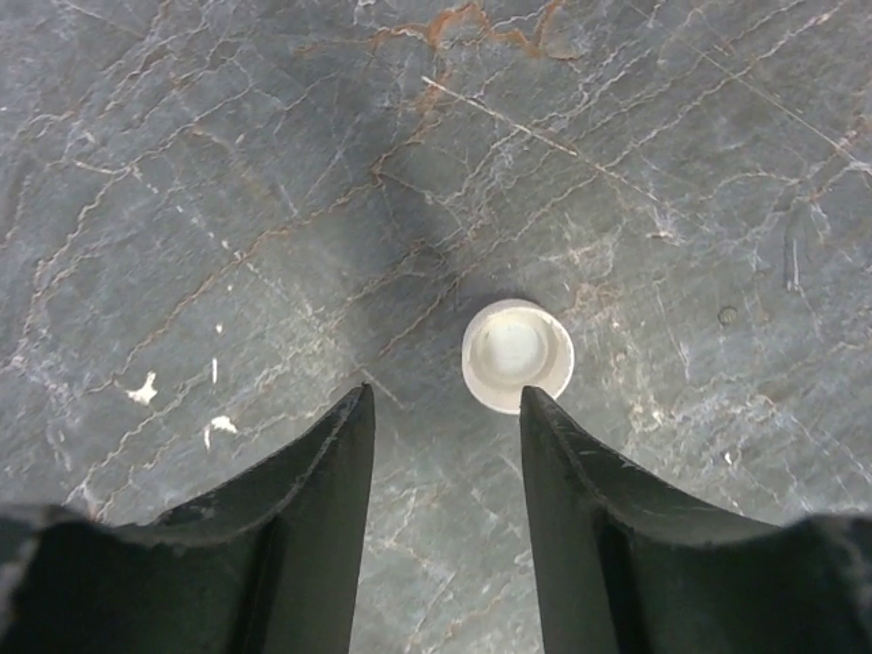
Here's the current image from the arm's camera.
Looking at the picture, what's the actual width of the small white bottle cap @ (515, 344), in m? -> 0.032 metres
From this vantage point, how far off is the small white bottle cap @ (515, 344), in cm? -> 17.0 centimetres
